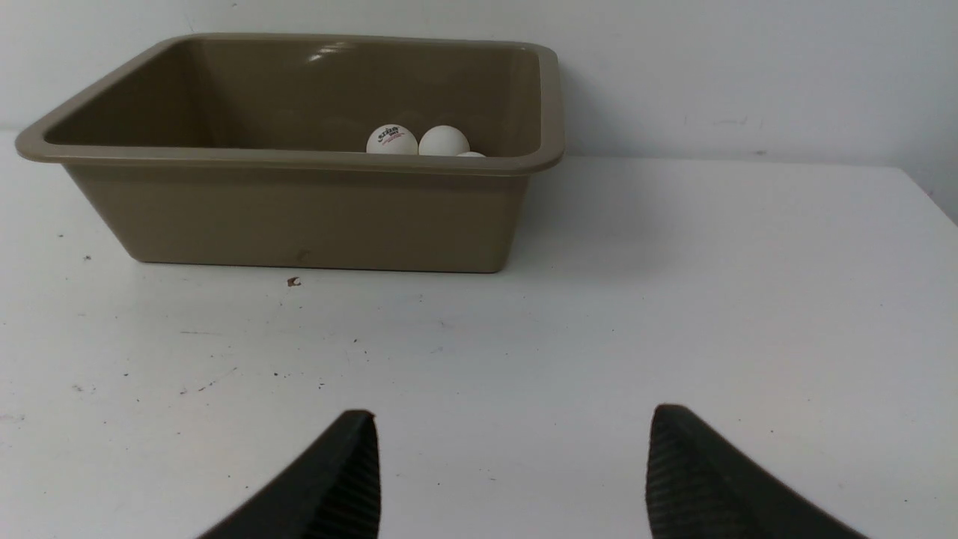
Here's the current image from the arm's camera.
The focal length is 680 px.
how long is the thing, the bin
A: 62.8 cm
B: 29.7 cm
B: 29.7 cm
Report the depth value at the bin.
A: 39.4 cm
B: 12.6 cm
C: 22.3 cm
D: 7.1 cm
A: 39.4 cm
